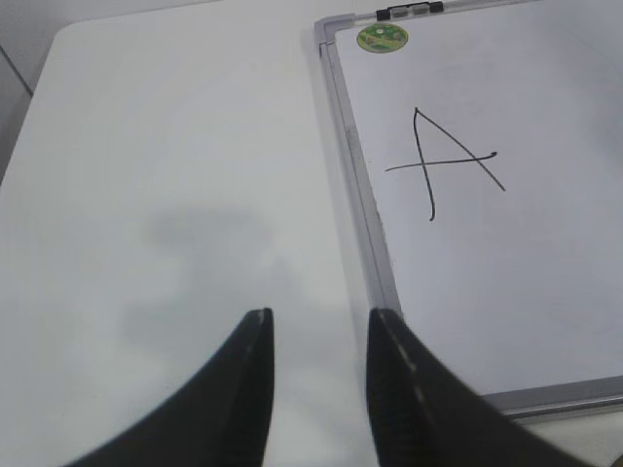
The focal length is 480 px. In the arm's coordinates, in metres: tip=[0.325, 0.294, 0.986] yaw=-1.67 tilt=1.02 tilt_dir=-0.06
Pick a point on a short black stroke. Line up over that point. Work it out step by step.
Short black stroke: pixel (479, 161)
Spot straight below the gripper: below the picture
Error right in the picture ≈ 0.139 m
Error up in the picture ≈ 0.269 m
Picture right, in the arm's axes = (cos(yaw), sin(yaw)) = (cos(-1.67), sin(-1.67)) = (-0.099, -0.995)
Picture up, in the arm's axes = (-sin(yaw), cos(yaw)) = (0.995, -0.099)
Move = error right * picture right + error up * picture up = 0.139 * (-0.099, -0.995) + 0.269 * (0.995, -0.099) = (0.254, -0.165) m
Target = tip + move = (0.325, 0.294) + (0.254, -0.165) = (0.579, 0.129) m
Length of the move = sqrt(0.254^2 + (-0.165)^2) = 0.303 m
Lined up before moving (within 0.02 m)? 0.303 >= 0.02, so no
